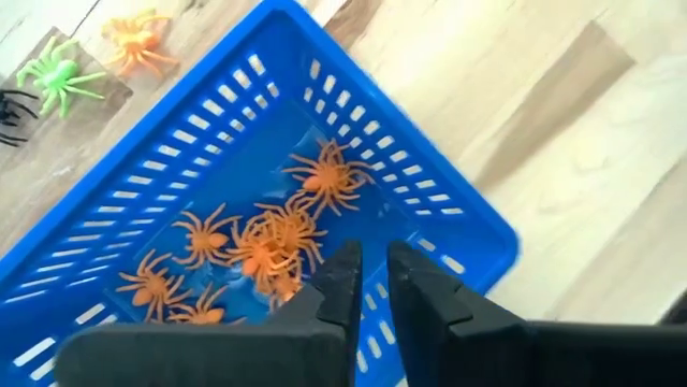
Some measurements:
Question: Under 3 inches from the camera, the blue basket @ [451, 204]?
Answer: No.

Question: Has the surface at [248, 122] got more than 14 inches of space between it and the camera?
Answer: No.

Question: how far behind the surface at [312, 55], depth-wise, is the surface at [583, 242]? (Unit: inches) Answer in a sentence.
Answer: The depth gap between the surface at [312, 55] and the farther surface at [583, 242] is 2.6 inches.

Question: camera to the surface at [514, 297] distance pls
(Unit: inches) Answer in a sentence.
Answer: The surface at [514, 297] sits 6.9 inches from the camera.

